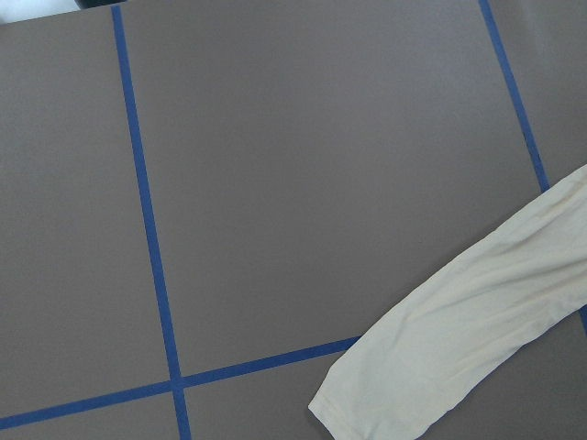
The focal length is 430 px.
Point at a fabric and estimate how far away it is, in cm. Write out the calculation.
Position in the image: (518, 280)
Edge pixels: (436, 273), (506, 360)
Apparent size = √((506 - 436)² + (360 - 273)²) = 112 px
Actual size ≈ 10.3 cm
Depth = focal length · actual size / apparent size = 430 · 10.3 / 112 = 39.5 cm
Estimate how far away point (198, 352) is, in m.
0.40
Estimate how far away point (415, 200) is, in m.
0.43
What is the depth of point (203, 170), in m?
0.43
